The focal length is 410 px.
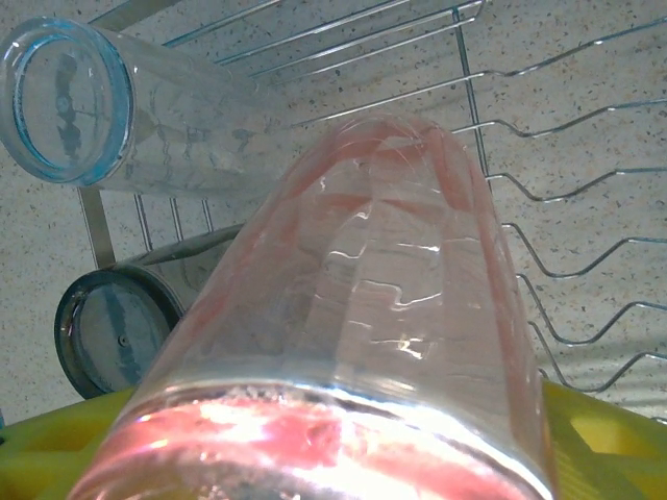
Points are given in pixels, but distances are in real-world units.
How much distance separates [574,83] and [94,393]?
302 millimetres

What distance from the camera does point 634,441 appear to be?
65 millimetres

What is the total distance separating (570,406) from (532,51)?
24.6 cm

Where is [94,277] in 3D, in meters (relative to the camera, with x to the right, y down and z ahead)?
(-0.091, 0.011, 0.154)

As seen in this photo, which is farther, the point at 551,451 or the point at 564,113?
the point at 564,113

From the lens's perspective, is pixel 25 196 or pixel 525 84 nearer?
pixel 525 84

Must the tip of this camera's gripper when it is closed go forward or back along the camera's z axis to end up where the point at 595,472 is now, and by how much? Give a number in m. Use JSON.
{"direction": "back", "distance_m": 0.038}

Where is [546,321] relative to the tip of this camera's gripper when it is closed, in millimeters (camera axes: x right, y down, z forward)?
(139, 13, 172)

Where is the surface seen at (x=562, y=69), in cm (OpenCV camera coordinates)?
(14.1, -11.1, 24.7)

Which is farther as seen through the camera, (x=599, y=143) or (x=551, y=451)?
(x=599, y=143)

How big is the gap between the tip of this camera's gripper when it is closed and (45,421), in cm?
5.6

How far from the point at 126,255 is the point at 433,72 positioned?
11.32 inches

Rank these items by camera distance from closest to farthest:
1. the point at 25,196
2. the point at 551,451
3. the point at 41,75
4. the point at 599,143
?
the point at 551,451 < the point at 41,75 < the point at 599,143 < the point at 25,196

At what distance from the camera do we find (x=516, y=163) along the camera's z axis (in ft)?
0.853

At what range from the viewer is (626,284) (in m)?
0.251

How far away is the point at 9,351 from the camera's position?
1.325ft

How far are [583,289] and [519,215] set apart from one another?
6.2 centimetres

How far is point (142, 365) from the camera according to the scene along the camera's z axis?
0.506 ft

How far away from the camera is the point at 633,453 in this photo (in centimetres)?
6.5

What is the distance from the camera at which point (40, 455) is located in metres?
0.059

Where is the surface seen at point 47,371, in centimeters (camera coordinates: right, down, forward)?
(-28.1, 12.0, 39.3)

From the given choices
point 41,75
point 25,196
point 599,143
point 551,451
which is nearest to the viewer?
point 551,451

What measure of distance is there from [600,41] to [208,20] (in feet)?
0.876

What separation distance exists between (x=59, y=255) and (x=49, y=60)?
0.925 ft

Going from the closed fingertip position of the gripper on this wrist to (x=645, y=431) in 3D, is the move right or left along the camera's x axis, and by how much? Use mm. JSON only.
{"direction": "right", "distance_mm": 49}

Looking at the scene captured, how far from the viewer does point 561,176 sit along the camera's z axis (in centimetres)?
25.4

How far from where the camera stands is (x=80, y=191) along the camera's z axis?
14.04 inches
